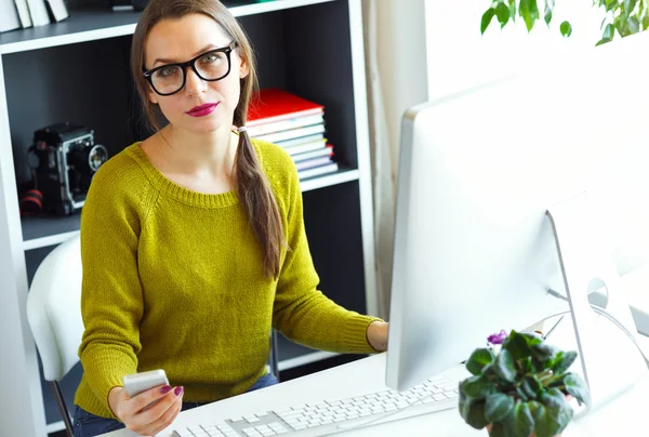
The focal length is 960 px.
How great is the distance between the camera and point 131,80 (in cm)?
227

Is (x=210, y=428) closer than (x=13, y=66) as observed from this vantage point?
Yes

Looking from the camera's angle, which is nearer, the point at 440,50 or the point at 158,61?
the point at 158,61

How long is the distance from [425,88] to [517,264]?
4.60 ft

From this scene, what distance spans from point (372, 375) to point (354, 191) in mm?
1074

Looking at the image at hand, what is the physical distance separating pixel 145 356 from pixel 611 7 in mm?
1267

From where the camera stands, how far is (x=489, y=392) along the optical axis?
976 mm

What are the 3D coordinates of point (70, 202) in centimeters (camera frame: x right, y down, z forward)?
(-58, -4, 221)

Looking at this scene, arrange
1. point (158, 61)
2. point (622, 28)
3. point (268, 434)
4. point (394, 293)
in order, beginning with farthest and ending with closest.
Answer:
point (622, 28), point (158, 61), point (268, 434), point (394, 293)

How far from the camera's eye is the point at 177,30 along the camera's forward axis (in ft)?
4.91

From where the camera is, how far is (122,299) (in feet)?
4.90

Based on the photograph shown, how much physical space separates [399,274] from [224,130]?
0.63m

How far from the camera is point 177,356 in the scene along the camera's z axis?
5.28 feet

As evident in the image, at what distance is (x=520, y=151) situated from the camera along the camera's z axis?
1074 mm

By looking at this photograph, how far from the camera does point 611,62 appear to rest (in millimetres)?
1146

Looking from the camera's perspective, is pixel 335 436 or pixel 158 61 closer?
pixel 335 436

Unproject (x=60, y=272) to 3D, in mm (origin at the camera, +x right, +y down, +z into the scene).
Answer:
(-462, 94, 1681)

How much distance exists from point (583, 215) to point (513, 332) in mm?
239

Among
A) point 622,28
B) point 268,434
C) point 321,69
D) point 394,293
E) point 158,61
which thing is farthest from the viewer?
point 321,69

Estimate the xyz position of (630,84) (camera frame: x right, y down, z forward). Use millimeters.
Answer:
(373, -163, 1173)

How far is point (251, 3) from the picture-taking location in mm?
2205

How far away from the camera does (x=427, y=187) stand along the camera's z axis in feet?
3.29

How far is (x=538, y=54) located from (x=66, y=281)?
145cm
